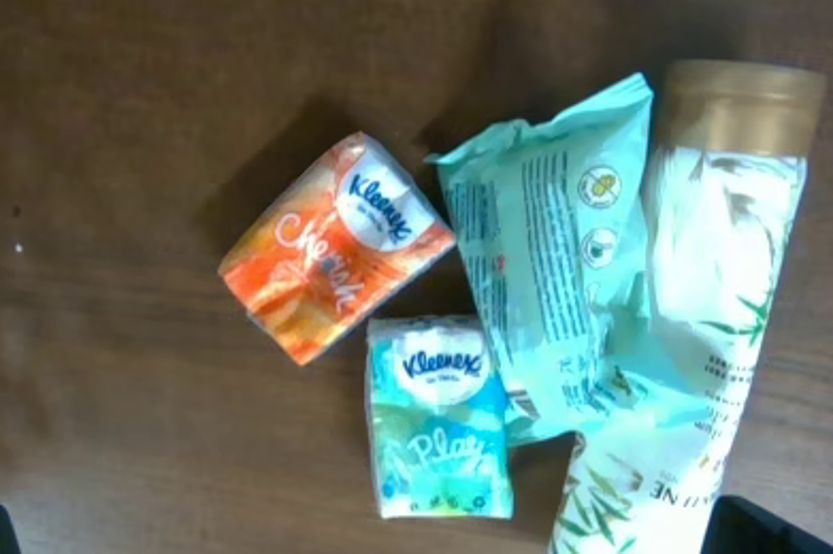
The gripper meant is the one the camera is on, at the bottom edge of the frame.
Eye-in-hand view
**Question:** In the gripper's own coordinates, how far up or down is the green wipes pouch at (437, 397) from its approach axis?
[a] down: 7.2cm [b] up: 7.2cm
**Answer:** a

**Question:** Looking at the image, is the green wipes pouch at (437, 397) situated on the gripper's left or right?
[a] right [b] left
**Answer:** a

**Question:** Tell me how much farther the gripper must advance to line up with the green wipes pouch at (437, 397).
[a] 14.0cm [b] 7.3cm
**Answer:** a

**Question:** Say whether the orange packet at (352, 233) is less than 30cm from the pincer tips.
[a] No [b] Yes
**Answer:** b

